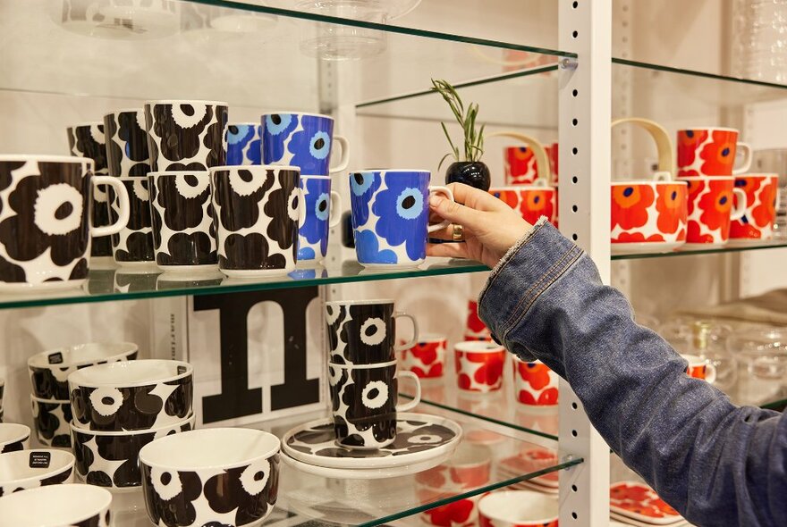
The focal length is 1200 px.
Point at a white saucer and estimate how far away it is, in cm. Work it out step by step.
Position in the image: (393, 455)
Endpoints: (282, 448), (459, 441)
Size in pixels = sqrt((459 - 282)^2 + (448 - 441)^2) = 177 px
Actual size ≈ 19.1 cm
Depth = focal length * actual size / size in pixels = 1200 * 19.1 / 177 = 129.5 cm
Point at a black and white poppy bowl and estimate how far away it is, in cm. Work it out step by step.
Position in the image: (131, 395)
Endpoints: (71, 401), (192, 389)
Size in pixels = sqrt((192 - 71)^2 + (401 - 389)^2) = 122 px
Actual size ≈ 11.8 cm
Depth = focal length * actual size / size in pixels = 1200 * 11.8 / 122 = 116.1 cm
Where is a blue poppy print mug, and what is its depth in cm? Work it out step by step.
Position in the image: (393, 216)
Endpoints: (387, 266), (397, 170)
Size in pixels = sqrt((397 - 387)^2 + (266 - 170)^2) = 97 px
Actual size ≈ 9.6 cm
Depth = focal length * actual size / size in pixels = 1200 * 9.6 / 97 = 118.8 cm
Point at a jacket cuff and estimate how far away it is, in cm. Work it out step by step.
Position in the image: (524, 277)
Endpoints: (486, 325), (560, 233)
Size in pixels = sqrt((560 - 486)^2 + (325 - 233)^2) = 118 px
Actual size ≈ 11.4 cm
Depth = focal length * actual size / size in pixels = 1200 * 11.4 / 118 = 115.9 cm
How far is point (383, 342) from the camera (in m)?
1.303
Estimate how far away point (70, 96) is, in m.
1.337
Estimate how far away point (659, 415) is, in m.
1.084
